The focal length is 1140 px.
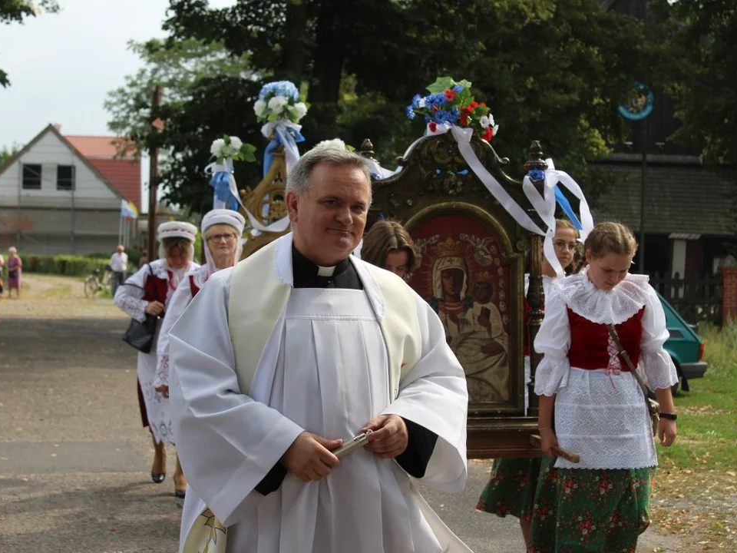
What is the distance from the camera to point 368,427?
11.5 ft

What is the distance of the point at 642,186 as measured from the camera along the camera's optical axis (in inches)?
1275

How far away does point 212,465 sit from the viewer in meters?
3.54

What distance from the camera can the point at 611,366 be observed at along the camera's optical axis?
531 cm

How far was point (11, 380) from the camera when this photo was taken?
15.4 metres

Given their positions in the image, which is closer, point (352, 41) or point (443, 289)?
point (443, 289)

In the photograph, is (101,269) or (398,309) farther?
(101,269)

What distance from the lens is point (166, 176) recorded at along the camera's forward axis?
22594mm

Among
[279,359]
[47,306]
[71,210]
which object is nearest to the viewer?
[279,359]

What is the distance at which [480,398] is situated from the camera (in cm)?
644

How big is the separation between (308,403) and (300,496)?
286 millimetres

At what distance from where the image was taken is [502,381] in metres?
6.48

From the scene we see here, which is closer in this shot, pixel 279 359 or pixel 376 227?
pixel 279 359

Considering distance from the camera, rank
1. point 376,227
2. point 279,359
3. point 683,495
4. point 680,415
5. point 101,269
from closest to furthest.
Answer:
point 279,359 < point 376,227 < point 683,495 < point 680,415 < point 101,269

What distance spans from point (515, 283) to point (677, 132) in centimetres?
2357

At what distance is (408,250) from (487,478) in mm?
4171

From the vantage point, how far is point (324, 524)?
358 cm

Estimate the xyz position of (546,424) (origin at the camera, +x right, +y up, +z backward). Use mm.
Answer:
(843, -698, -5399)

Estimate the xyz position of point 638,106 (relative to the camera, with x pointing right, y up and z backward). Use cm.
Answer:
(720, 454, -3050)

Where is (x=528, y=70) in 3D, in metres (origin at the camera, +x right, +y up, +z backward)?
(3.24, 4.18, -23.17)

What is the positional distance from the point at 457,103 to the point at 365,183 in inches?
115

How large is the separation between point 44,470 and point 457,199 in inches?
183

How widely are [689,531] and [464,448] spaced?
13.8 feet
